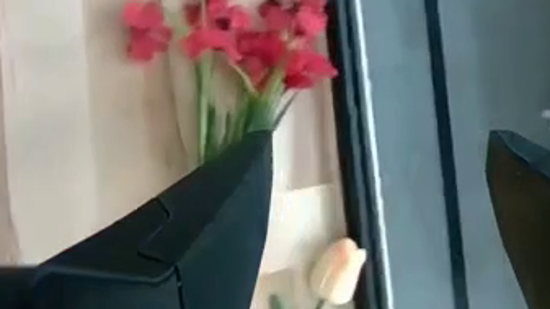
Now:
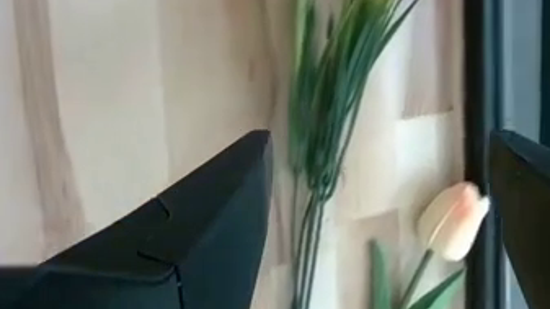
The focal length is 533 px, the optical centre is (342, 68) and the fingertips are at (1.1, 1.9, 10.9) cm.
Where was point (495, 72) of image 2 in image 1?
[361, 148]
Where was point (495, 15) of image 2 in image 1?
[357, 103]
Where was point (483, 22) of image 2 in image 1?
[348, 109]
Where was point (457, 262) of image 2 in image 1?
[344, 306]
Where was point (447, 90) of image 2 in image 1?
[326, 166]
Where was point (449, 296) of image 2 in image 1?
out of view
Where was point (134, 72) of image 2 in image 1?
[72, 164]
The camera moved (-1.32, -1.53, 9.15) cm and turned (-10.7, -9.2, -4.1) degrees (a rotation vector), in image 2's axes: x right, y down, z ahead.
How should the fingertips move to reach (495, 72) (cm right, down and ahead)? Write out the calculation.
Same point in image 1: (361, 148)
Lens distortion: small
With the camera's turn undone = (361, 148) rotated by (10.7, 9.2, 4.1) degrees = (445, 53)
Shift in x = 445 - 495 = -50 px
Pixels from centre = 445 - 342 = 103 px
Depth = (focal length * move right - pixels from centre * move ahead) / shift = (533 * (-1.32) - 103 * 9.15) / (-50) = (-703.56 - 942.45) / (-50) = -1646.01 / (-50) = 32.9 cm
Right of the camera = (x - centre x) * depth / focal length = (495 - 342) * 32.9 / 533 = 9.4 cm
Down from the camera = (y - centre y) * depth / focal length = (72 - 68) * 32.9 / 533 = 0.2 cm
From the fingertips = (right, down, depth) - fingertips = (9.4, 0.2, 32.9) - (1.1, 1.9, 10.9) = (8.3, -1.7, 22.0) cm
Is that point where the fingertips would close? no
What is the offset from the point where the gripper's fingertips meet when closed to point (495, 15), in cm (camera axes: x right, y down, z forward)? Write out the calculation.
Same point in image 1: (357, 103)
Lens distortion: small
With the camera's turn undone = (357, 103) rotated by (10.7, 9.2, 4.1) degrees = (445, 7)
Shift in x = 445 - 495 = -50 px
Pixels from centre = 445 - 342 = 103 px
Depth = (focal length * move right - pixels from centre * move ahead) / shift = (533 * (-1.32) - 103 * 9.15) / (-50) = (-703.56 - 942.45) / (-50) = -1646.01 / (-50) = 32.9 cm
Right of the camera = (x - centre x) * depth / focal length = (495 - 342) * 32.9 / 533 = 9.4 cm
Down from the camera = (y - centre y) * depth / focal length = (15 - 68) * 32.9 / 533 = -3.3 cm
From the fingertips = (right, down, depth) - fingertips = (9.4, -3.3, 32.9) - (1.1, 1.9, 10.9) = (8.3, -5.2, 22.0) cm
Is that point where the fingertips would close? no
